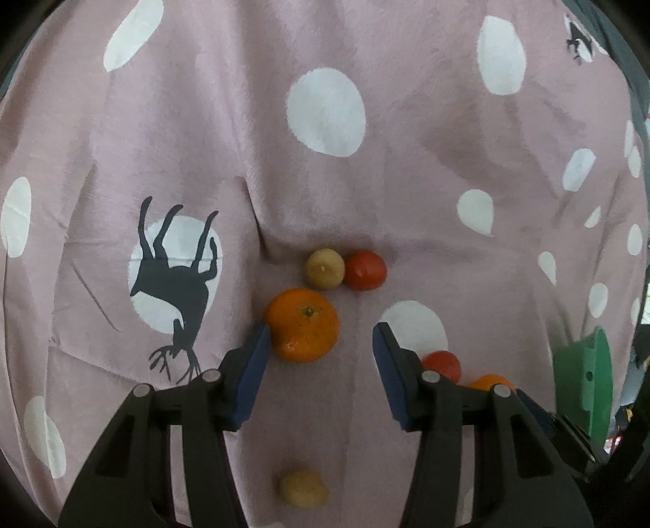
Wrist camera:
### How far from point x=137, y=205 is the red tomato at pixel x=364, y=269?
148 millimetres.

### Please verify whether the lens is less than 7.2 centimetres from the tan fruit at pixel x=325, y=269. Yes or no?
No.

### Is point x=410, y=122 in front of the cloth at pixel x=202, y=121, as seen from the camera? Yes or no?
No.

